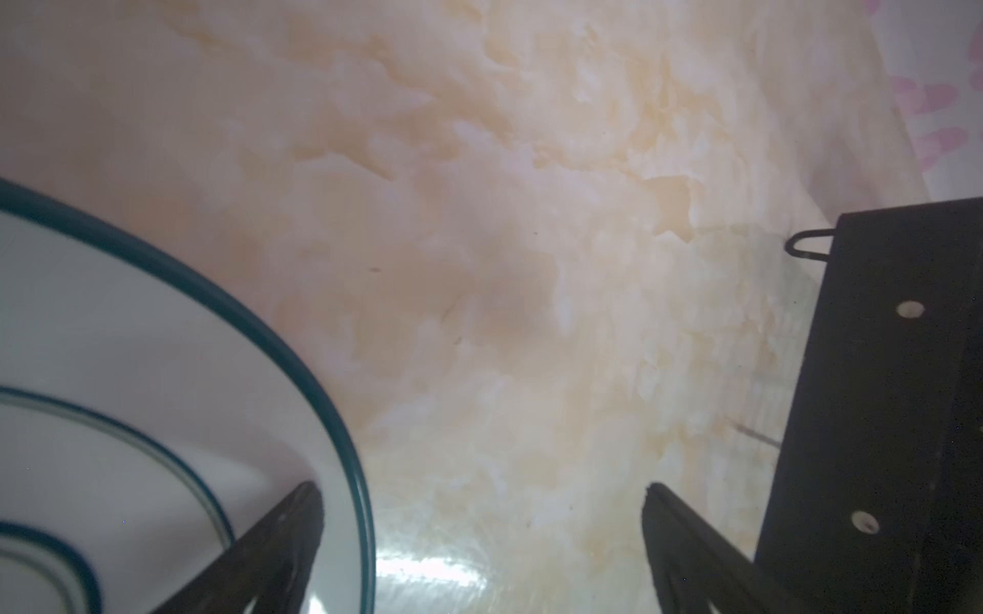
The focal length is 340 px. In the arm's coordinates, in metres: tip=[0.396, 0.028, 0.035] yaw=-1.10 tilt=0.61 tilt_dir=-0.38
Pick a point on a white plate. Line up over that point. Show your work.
White plate: pixel (169, 418)
Going straight down, the gripper lands at: (436, 456)
Error right in the image: about -0.070 m
Error up in the image: about 0.026 m
Image right, in the arm's axes = (cos(yaw), sin(yaw)) = (cos(-1.10), sin(-1.10)) = (0.454, -0.891)
Image up, in the arm's axes = (-sin(yaw), cos(yaw)) = (0.891, 0.454)
Move = error right * image right + error up * image up = -0.070 * (0.454, -0.891) + 0.026 * (0.891, 0.454) = (-0.009, 0.074) m
Target = tip + move = (0.396, 0.028) + (-0.009, 0.074) = (0.387, 0.102) m
Distance to move = sqrt((-0.009)^2 + 0.074^2) = 0.075 m
Lined up before the move (within 0.02 m)? 0.075 >= 0.02, so no
